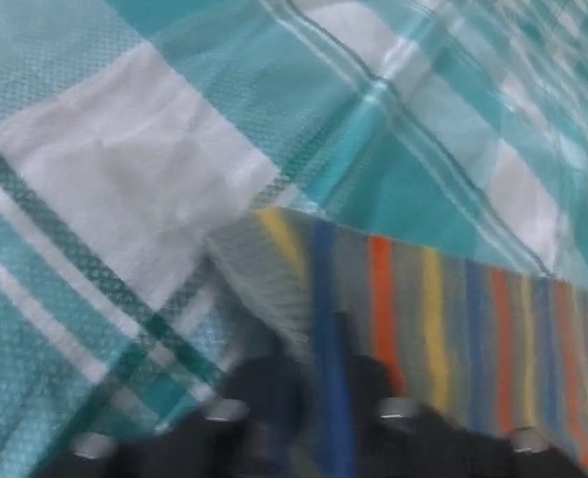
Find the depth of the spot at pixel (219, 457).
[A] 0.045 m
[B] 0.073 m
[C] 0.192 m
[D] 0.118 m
[B] 0.073 m
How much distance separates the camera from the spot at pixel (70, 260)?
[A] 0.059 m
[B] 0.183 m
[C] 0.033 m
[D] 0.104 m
[D] 0.104 m
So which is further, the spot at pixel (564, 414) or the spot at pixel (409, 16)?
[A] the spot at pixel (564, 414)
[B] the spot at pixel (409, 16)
[B] the spot at pixel (409, 16)
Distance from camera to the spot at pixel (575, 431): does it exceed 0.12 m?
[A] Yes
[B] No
[A] Yes
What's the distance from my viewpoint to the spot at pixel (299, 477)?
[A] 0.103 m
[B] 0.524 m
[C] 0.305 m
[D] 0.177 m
[A] 0.103 m
